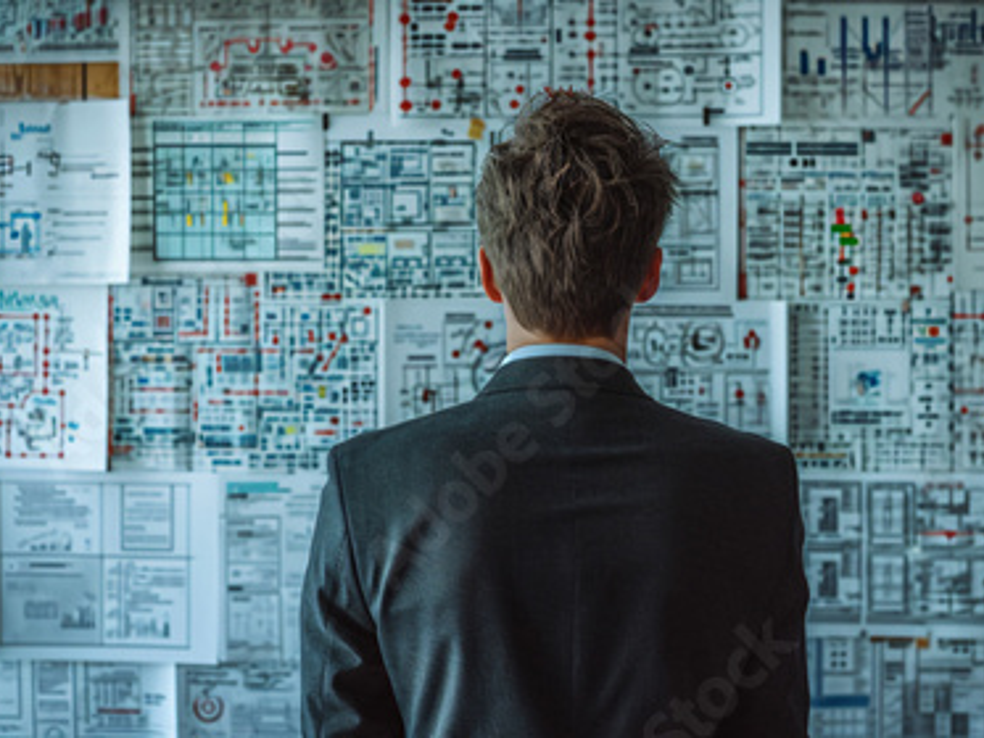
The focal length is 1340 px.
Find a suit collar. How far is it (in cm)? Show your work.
Pixel: (563, 375)
Opposite edges: (492, 378), (637, 380)
Size in pixels = √((637 − 492)² + (380 − 378)²) = 145 px
Real size ≈ 15.1 cm
Depth = focal length × real size / size in pixels = 1340 × 15.1 / 145 = 139.5 cm
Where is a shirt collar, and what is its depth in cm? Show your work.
Pixel: (560, 351)
Opposite edges: (505, 357), (621, 362)
Size in pixels = √((621 − 505)² + (362 − 357)²) = 116 px
Real size ≈ 12.2 cm
Depth = focal length × real size / size in pixels = 1340 × 12.2 / 116 = 140.9 cm
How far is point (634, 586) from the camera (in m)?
1.353
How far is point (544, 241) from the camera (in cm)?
139.9
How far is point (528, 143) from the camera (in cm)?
141.9
